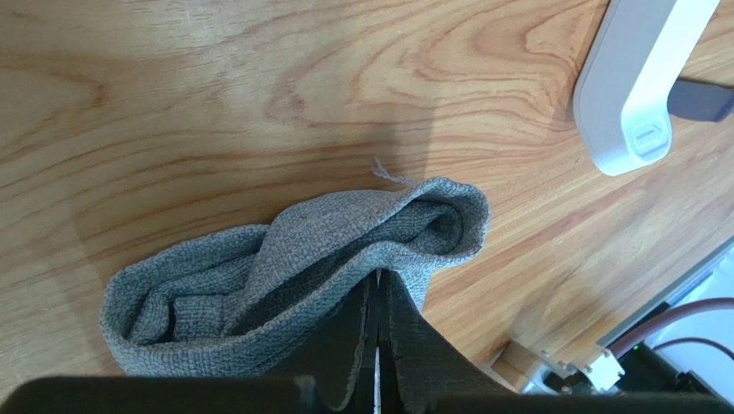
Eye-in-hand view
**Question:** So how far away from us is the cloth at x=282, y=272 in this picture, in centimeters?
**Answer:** About 11.5 centimeters

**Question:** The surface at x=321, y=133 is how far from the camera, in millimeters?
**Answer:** About 120 millimeters

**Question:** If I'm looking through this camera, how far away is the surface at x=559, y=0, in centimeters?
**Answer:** About 14.2 centimeters

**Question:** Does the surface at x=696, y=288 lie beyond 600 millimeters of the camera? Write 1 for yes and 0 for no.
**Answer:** 1

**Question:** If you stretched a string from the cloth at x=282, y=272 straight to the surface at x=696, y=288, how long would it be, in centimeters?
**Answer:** About 82.4 centimeters

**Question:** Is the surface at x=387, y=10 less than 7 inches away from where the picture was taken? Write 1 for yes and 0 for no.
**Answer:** 1

